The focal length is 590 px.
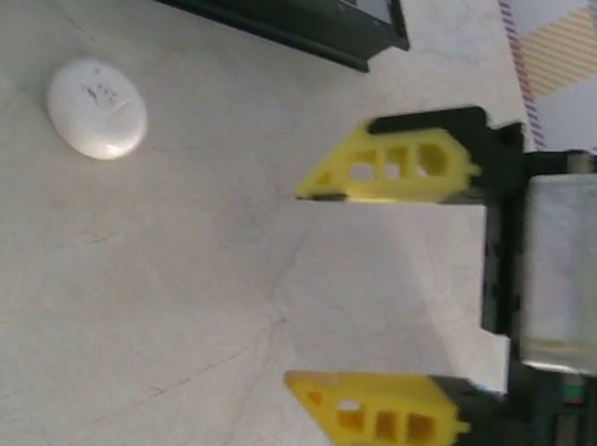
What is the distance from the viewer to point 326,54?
0.45 meters

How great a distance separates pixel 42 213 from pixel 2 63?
2.87 inches

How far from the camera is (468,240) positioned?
1.803 ft

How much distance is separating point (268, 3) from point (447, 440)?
0.959ft

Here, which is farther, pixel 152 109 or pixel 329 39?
pixel 329 39

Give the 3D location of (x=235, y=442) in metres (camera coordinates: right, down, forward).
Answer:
(-0.033, 0.117, 0.303)

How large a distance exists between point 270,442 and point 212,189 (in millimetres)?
147

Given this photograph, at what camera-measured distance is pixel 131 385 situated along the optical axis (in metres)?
0.27

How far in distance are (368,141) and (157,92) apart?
167 millimetres

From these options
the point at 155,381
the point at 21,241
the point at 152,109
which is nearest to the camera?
the point at 21,241

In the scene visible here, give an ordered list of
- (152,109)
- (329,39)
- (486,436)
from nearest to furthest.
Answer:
(486,436), (152,109), (329,39)

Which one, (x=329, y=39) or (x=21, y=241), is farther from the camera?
(x=329, y=39)

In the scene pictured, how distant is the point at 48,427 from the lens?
0.770 ft

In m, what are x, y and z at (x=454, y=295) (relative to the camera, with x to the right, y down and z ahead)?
(0.132, 0.062, 0.507)

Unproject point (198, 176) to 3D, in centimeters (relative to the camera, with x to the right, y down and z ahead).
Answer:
(-5.7, -2.7, 33.4)

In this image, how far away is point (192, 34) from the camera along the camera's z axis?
361mm

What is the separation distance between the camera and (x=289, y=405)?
1.109ft

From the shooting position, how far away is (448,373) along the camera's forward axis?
1.539 ft

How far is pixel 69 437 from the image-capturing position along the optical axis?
240 millimetres

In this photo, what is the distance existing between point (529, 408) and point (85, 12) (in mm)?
279

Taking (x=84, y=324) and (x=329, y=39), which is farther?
(x=329, y=39)

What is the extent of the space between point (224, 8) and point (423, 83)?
0.824 ft

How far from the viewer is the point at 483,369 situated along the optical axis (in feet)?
1.67
